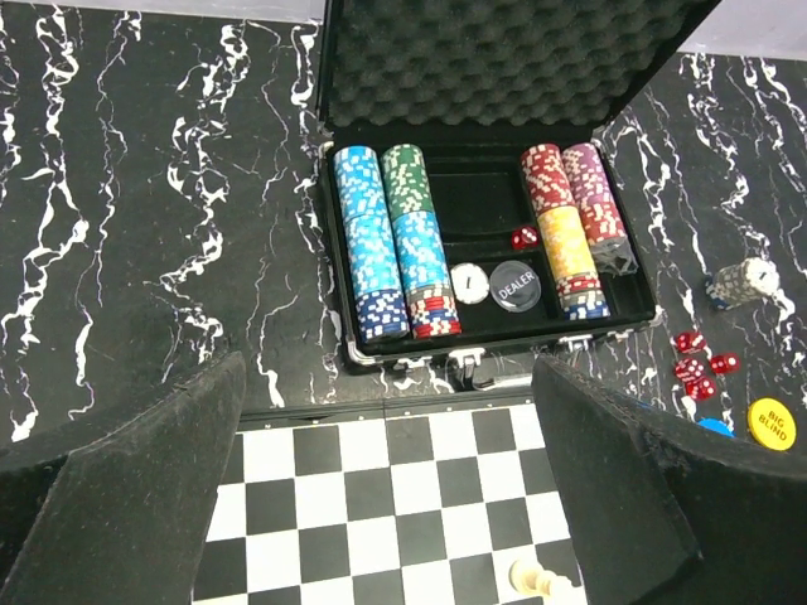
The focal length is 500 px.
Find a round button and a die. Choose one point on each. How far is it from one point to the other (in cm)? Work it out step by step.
Round button: pixel (513, 280), depth: about 46.5 cm
Die: pixel (525, 236), depth: about 46.6 cm
Gap across the image: about 4.3 cm
Depth gap = 46.6 - 46.5 = 0.1 cm
Total distance = sqrt(gap across the image^2 + depth gap^2) = sqrt(4.3^2 + 0.1^2) = 4.3 cm
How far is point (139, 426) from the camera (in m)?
0.09
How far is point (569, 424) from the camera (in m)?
0.12
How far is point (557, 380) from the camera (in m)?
0.13
